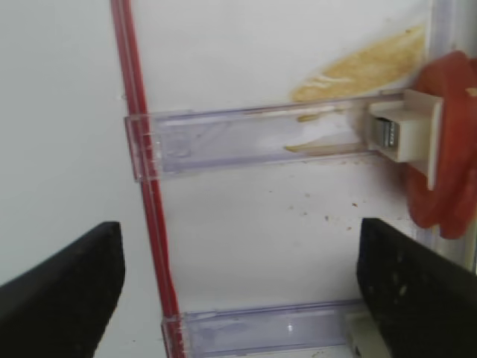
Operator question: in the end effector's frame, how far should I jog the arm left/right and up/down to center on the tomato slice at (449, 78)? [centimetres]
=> right: 9.2 centimetres and up: 4.5 centimetres
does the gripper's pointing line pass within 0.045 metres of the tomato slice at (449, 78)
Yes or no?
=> no
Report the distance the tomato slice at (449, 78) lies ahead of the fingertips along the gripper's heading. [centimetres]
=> 6.0 centimetres
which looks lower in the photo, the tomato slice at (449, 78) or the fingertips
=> the fingertips
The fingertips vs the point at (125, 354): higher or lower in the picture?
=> higher
